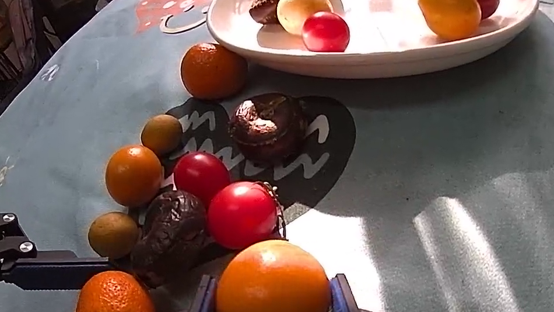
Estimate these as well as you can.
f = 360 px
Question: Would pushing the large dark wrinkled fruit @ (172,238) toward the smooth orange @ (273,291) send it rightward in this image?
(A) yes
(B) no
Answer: (A)

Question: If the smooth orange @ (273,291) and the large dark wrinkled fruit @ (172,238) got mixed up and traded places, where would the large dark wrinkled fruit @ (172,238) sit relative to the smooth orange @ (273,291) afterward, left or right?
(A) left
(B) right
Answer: (B)

